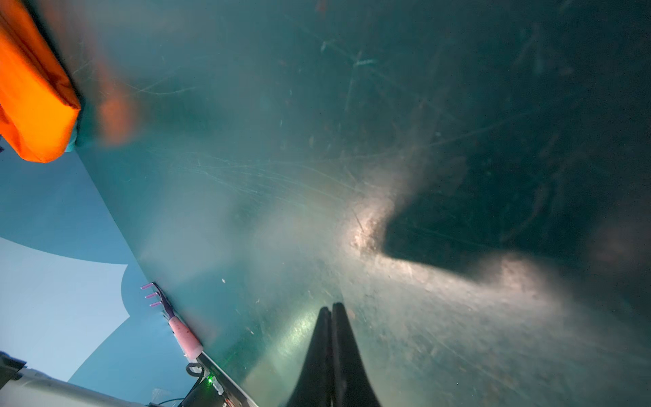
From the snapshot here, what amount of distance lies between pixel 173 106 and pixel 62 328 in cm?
68.8

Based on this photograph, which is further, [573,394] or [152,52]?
[152,52]

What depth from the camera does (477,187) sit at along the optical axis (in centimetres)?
6.9

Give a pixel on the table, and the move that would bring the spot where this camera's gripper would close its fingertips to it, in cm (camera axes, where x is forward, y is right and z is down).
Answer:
[366,229], offset (0.5, 1.9, -3.5)

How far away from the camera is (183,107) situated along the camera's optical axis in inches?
5.91

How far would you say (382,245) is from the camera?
0.098 m

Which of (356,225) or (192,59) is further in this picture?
(192,59)

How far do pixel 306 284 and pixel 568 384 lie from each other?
0.116 metres

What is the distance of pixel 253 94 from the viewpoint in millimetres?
109

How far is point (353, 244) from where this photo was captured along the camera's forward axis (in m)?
0.108

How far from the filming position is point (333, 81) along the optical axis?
0.083m

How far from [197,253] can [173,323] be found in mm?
355

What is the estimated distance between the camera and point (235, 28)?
100 millimetres

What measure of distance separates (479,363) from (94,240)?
0.750m

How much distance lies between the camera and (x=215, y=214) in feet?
0.603

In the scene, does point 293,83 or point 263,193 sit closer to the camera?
point 293,83

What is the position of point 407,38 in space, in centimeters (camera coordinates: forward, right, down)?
(6.5, 2.3, -4.1)

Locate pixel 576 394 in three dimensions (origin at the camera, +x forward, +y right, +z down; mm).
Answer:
(75, 82, 62)
